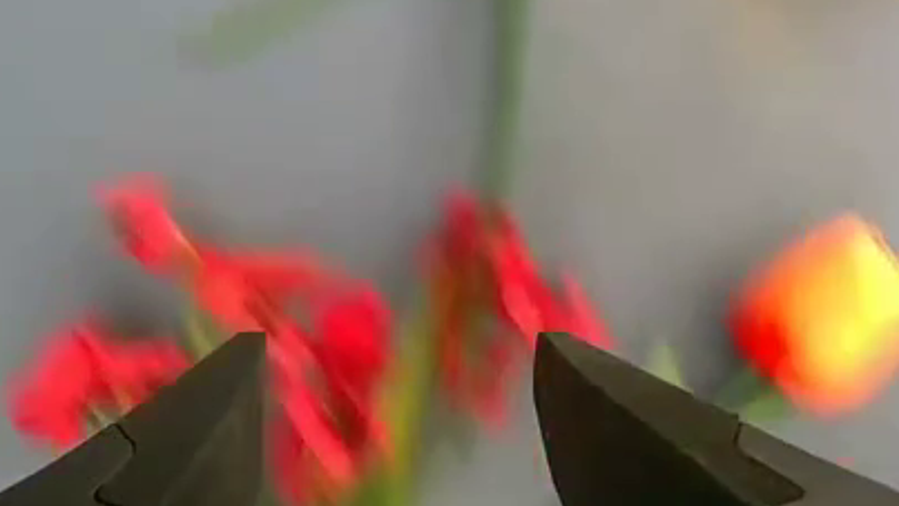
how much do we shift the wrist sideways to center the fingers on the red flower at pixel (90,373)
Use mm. Estimate: 82 millimetres left.
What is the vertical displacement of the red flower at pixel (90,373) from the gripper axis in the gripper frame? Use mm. Jog 46 millimetres down.
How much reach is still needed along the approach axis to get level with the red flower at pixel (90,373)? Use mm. Still 75 millimetres.
